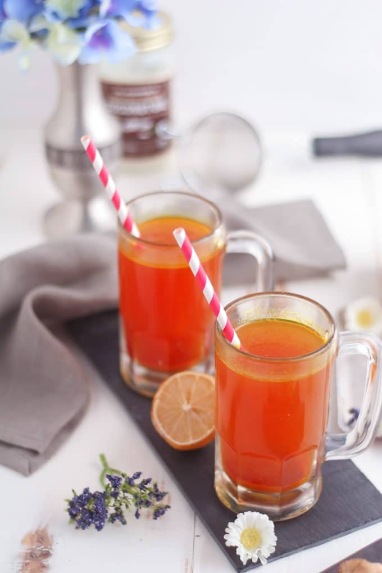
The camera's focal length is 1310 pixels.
(1) Can the hand, opened 1 inch, get around the halved lemon?
Solution: nope
(2) How far does the camera sit from the gray linen napkin at pixel (285, 239)? A rough figure will do.
Solution: around 43 inches
(3) What's the range from the camera to the silver vase? A rough figure will do.
Solution: around 43 inches
(4) how long is the glass jar actually, not in the image
A rough figure will do.
Solution: around 5 inches
